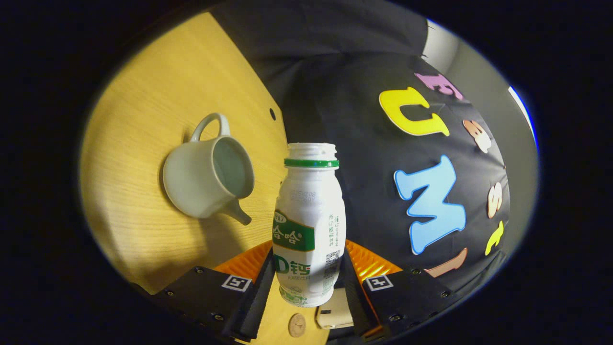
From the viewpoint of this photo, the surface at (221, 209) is 10.6cm away.
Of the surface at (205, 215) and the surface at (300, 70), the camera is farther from the surface at (300, 70).
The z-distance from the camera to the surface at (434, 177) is 43.1cm.
